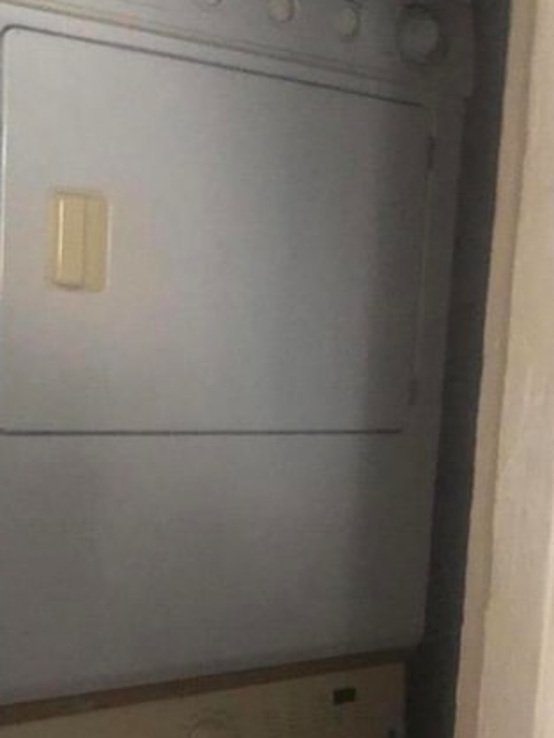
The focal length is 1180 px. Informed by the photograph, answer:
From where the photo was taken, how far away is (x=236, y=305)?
1267mm

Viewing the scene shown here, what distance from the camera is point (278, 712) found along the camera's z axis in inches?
52.7

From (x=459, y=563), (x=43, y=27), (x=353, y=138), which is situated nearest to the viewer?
(x=43, y=27)

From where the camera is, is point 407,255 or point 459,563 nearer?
point 407,255

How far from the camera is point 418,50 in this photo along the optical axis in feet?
4.47

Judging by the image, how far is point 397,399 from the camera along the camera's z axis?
140 centimetres

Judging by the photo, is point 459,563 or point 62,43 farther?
point 459,563

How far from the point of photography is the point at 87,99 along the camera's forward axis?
1160 millimetres

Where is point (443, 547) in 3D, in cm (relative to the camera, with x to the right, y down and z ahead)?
(24, 26, 168)

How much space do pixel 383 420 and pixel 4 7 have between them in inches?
23.4

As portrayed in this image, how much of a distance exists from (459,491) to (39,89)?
2.71 feet

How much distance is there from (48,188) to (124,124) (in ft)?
0.34

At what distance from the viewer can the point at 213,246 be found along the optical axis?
1248 mm

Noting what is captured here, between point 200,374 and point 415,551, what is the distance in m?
0.38

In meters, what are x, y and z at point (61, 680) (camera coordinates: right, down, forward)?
(-0.22, 0.31, 1.19)

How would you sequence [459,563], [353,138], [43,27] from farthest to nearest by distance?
1. [459,563]
2. [353,138]
3. [43,27]

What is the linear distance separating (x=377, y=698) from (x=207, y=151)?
0.68 meters

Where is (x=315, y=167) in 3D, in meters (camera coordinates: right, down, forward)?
(0.04, -0.22, 1.31)

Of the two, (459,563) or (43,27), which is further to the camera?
(459,563)

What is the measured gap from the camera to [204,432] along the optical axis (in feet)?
4.12

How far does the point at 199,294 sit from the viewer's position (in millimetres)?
1242

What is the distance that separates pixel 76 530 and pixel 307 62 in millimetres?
543

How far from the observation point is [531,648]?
63cm
